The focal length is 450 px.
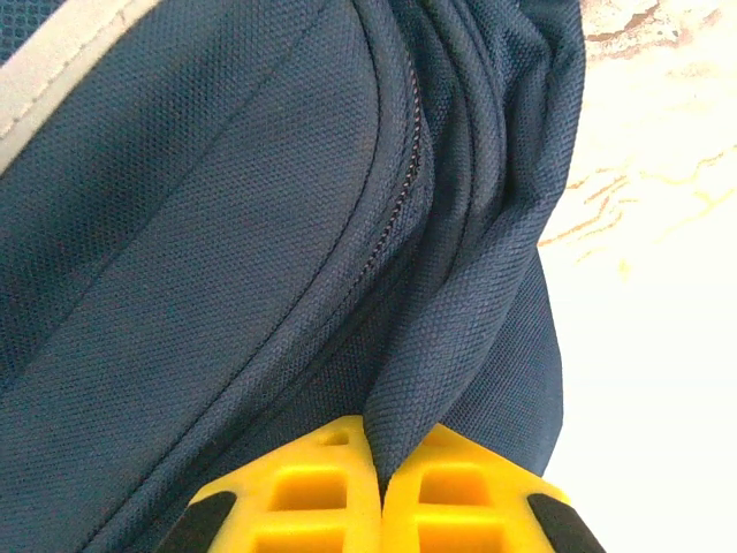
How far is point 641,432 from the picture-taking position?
17.6cm

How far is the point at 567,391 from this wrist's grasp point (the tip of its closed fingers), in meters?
0.118

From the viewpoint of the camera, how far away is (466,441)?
80 millimetres

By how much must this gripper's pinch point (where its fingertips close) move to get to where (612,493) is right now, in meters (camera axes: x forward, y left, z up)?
(0.080, -0.093, -0.049)

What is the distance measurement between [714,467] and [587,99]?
15.9cm

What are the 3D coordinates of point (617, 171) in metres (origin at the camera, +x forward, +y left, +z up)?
(0.194, -0.109, 0.046)

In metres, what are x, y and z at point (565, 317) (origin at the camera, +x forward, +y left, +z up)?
(0.185, -0.082, -0.017)

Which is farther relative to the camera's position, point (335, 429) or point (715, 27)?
point (715, 27)

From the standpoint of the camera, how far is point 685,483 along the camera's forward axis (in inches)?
6.77

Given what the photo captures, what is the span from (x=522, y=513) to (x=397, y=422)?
2.3 cm

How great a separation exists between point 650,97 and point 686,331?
0.339ft

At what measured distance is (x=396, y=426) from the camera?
74mm

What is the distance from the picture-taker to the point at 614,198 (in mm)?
192

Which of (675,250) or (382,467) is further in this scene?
(675,250)

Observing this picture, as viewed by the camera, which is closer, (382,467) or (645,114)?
(382,467)

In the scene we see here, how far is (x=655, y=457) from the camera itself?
0.571ft

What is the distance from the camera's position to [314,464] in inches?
2.85

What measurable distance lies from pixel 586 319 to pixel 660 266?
0.127ft

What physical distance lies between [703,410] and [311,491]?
176 mm

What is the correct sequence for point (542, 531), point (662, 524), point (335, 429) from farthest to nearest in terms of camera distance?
point (662, 524), point (335, 429), point (542, 531)

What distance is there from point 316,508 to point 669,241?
0.186 m

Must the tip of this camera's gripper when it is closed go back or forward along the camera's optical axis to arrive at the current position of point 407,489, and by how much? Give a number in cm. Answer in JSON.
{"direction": "back", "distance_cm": 2.8}

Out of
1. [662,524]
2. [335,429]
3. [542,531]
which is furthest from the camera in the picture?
[662,524]

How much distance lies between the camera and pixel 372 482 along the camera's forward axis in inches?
2.64

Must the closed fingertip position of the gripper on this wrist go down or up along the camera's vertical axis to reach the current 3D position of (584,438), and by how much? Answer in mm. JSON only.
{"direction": "down", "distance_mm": 29}

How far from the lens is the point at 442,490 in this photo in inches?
2.85

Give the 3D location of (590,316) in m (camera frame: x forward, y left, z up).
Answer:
(0.185, -0.092, -0.016)
